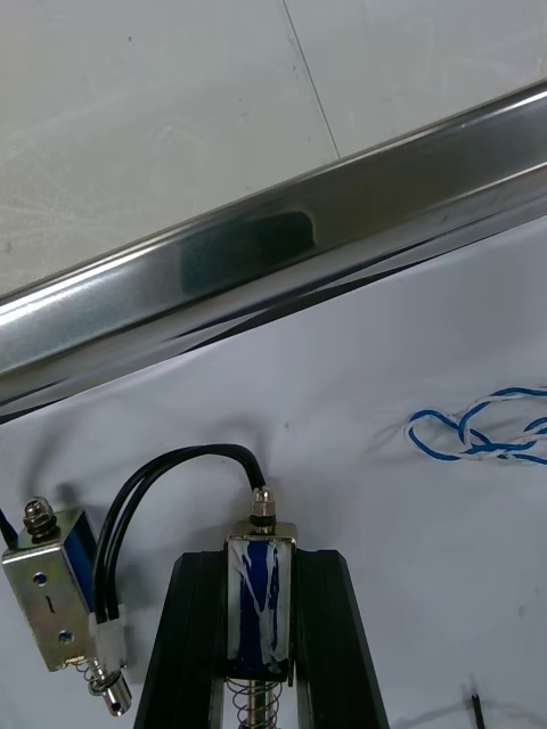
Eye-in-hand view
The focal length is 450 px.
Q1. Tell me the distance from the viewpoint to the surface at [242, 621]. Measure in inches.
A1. 3.7in

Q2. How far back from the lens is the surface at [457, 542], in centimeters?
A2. 11.3cm

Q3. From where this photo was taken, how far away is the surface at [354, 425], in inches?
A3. 4.2in

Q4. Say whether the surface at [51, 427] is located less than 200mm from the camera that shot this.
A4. yep

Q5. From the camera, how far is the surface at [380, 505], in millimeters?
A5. 111mm

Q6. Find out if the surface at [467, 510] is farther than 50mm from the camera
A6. yep

